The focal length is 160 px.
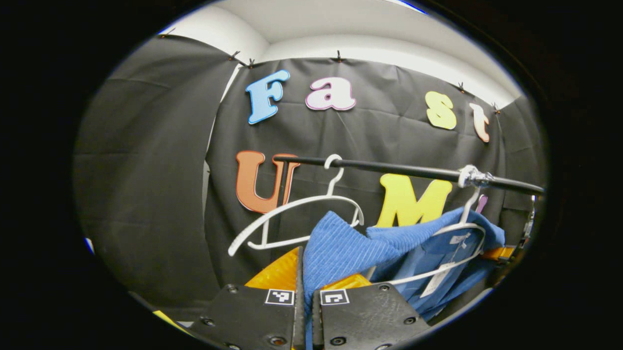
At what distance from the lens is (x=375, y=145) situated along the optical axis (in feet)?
1.722

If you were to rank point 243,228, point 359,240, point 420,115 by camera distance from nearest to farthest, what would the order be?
1. point 359,240
2. point 420,115
3. point 243,228

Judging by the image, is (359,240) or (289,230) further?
(289,230)

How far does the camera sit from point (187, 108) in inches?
18.68

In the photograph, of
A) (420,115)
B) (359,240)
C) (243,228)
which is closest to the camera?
(359,240)

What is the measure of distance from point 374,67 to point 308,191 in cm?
72.3

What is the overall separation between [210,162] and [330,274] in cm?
75.0

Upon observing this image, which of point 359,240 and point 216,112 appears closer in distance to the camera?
point 359,240

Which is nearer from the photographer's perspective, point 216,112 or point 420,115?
point 420,115

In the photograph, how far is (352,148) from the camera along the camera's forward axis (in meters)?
0.538

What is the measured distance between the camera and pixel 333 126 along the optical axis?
0.554 meters

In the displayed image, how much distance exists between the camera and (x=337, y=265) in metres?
0.091

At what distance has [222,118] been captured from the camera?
2.057ft

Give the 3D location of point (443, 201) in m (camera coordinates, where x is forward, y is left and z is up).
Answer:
(0.484, -0.555, -0.118)

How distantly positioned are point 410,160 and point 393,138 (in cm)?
11.0

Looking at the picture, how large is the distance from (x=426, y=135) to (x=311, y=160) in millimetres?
507

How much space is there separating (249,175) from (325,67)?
0.663 metres

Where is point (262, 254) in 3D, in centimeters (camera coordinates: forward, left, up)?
(61.5, 22.4, -41.2)

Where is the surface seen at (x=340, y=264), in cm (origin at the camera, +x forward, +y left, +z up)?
(9.1, -2.0, -6.9)

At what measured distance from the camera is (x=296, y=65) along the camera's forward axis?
60.9 cm

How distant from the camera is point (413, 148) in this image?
1.636ft

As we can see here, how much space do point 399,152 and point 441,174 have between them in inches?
15.97

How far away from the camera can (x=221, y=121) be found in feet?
2.057
